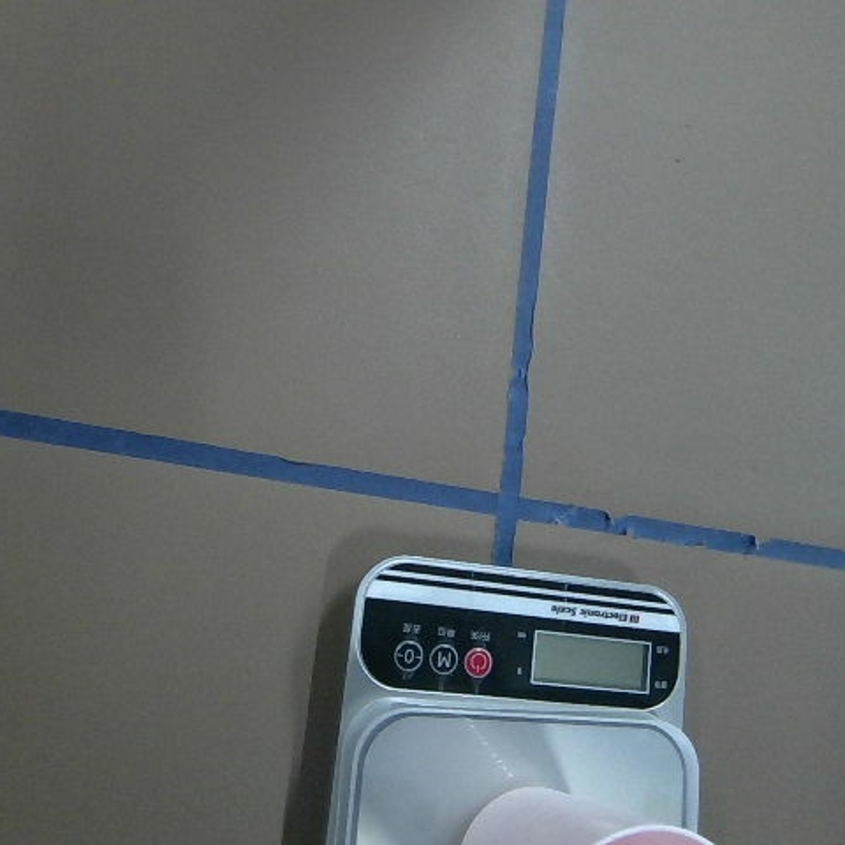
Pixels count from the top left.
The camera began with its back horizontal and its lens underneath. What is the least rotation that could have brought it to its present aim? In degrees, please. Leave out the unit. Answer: 19
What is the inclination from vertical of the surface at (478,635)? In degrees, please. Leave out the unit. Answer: 89
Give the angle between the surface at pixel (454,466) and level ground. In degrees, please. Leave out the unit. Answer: 0
